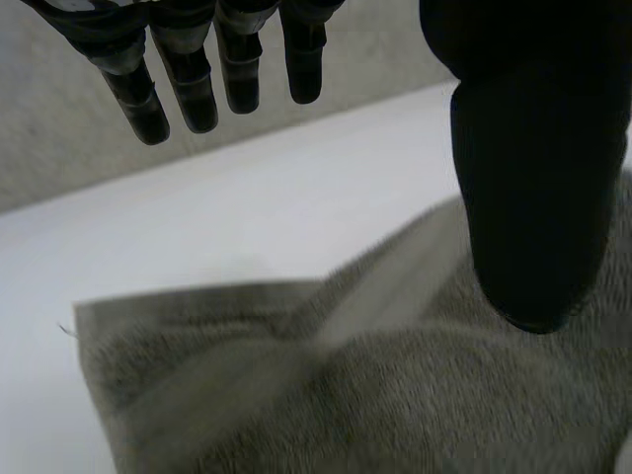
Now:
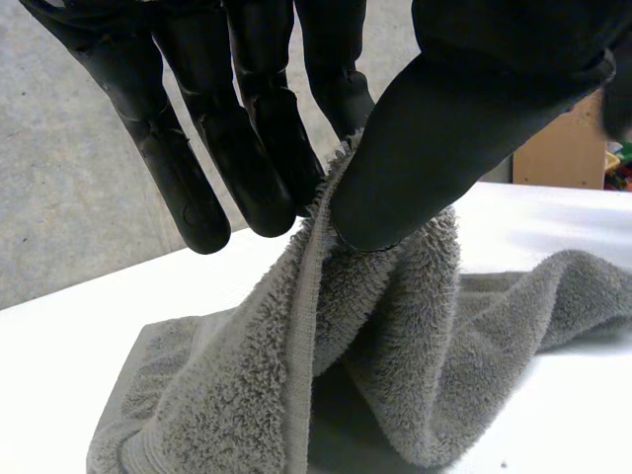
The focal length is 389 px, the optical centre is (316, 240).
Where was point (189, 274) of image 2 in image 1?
[219, 176]
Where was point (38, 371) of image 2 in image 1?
[57, 273]
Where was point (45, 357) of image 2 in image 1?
[65, 259]
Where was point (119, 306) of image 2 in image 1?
[144, 208]
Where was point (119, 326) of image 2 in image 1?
[145, 228]
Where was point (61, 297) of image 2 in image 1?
[78, 199]
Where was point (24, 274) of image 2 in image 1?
[35, 171]
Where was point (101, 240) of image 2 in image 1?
[118, 136]
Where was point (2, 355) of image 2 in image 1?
[18, 255]
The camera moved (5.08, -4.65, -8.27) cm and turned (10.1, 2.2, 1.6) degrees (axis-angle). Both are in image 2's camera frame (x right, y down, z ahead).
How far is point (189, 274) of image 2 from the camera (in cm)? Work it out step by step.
Match in image 1: (219, 176)
Lens distortion: small
Corrected for the turn = (219, 176) rotated by (-10.1, -2.2, -1.6) degrees = (203, 248)
Disparity in y = 248 - 274 = -26 px
Pixels from centre = 248 - 240 = 8 px
Depth = (focal length * move down - pixels from centre * move ahead) / disparity = (389 * (-4.65) - 8 * (-8.27)) / (-26) = (-1808.85 - (-66.16)) / (-26) = -1742.69 / (-26) = 67.0 cm
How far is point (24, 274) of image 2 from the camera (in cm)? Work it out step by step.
Match in image 1: (35, 171)
Lens distortion: small
Corrected for the turn = (35, 171) rotated by (-10.1, -2.2, -1.6) degrees = (15, 247)
Disparity in y = 247 - 274 = -27 px
Pixels from centre = 247 - 240 = 7 px
Depth = (focal length * move down - pixels from centre * move ahead) / disparity = (389 * (-4.65) - 7 * (-8.27)) / (-27) = (-1808.85 - (-57.89)) / (-27) = -1750.96 / (-27) = 64.9 cm
